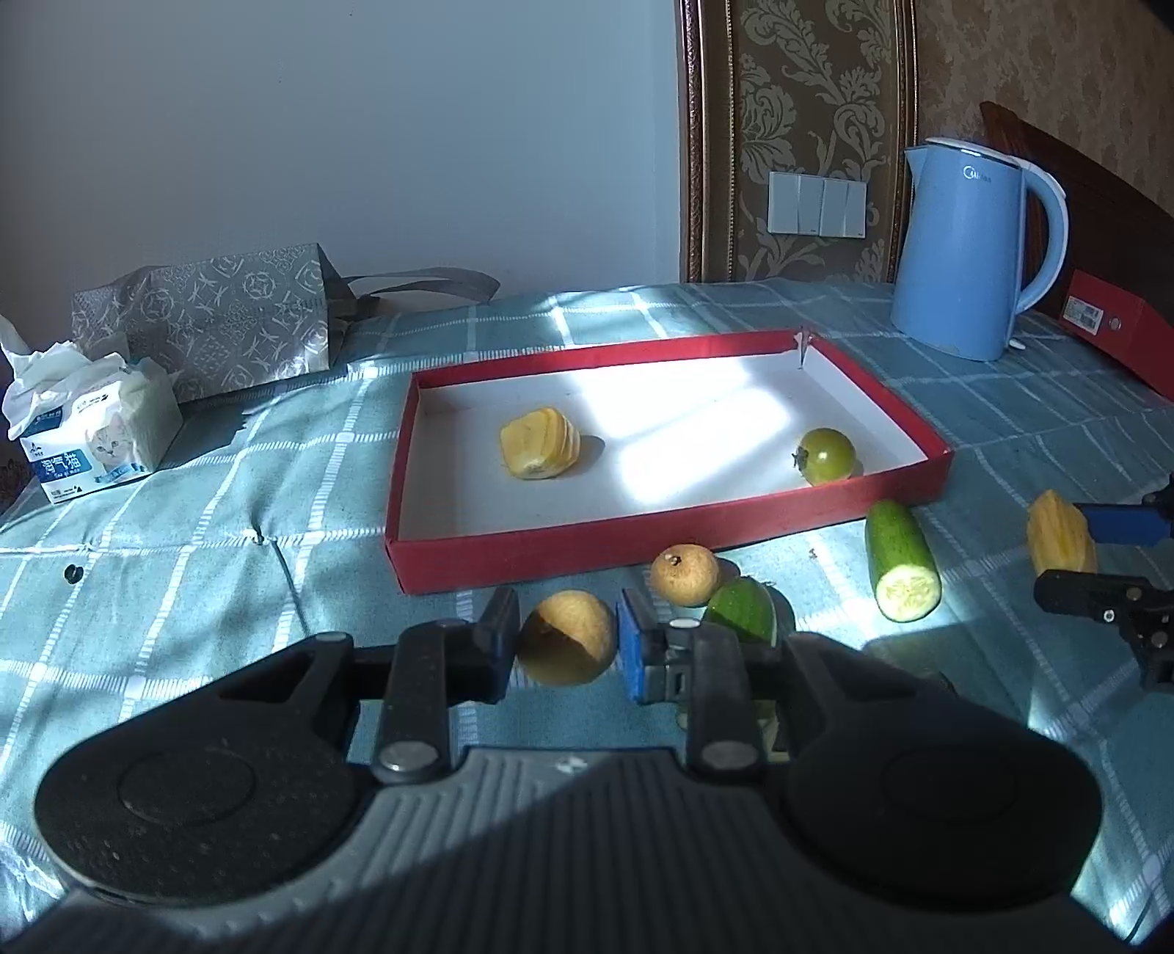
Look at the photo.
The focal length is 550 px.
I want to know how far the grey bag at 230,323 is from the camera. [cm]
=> 41.9 cm.
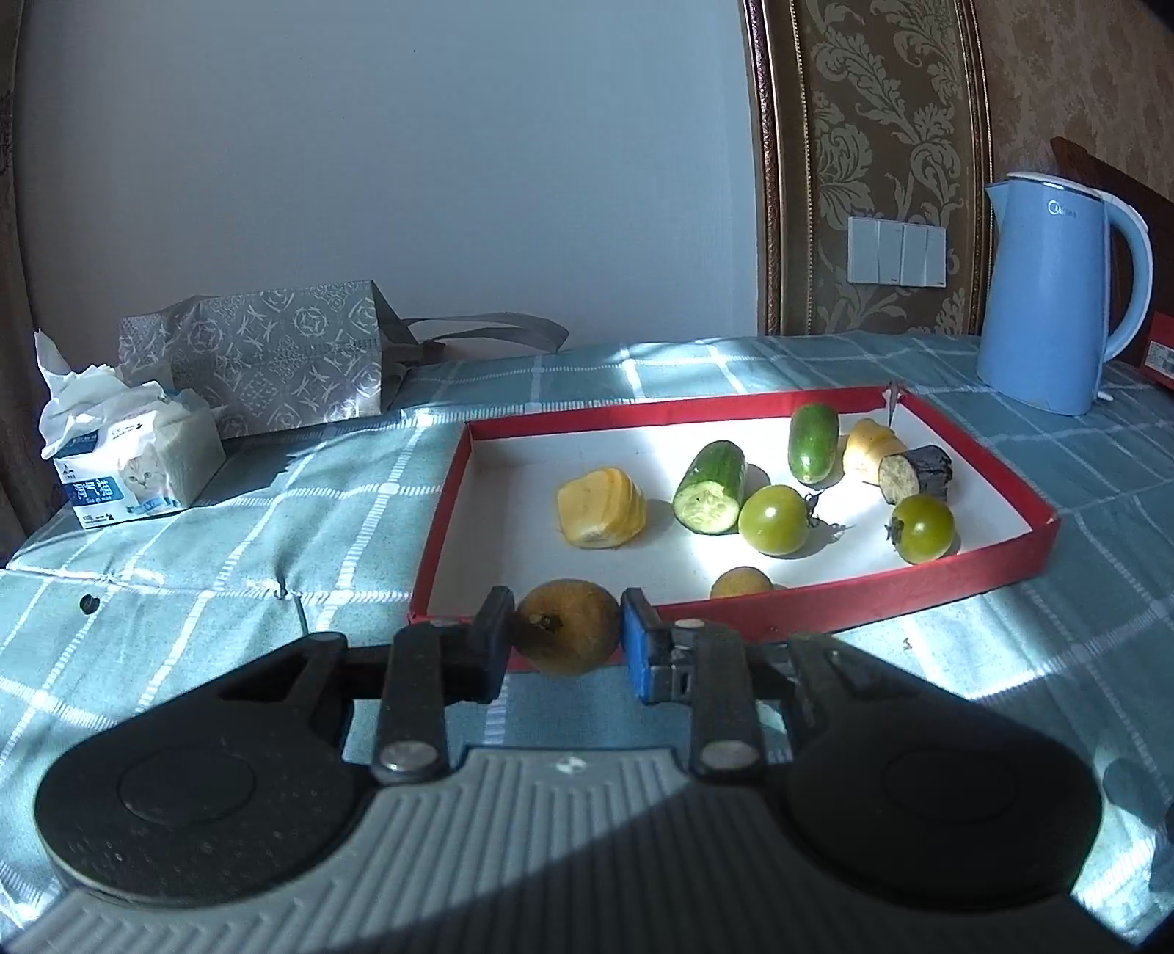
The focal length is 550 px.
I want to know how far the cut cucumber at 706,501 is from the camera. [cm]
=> 26.2 cm.
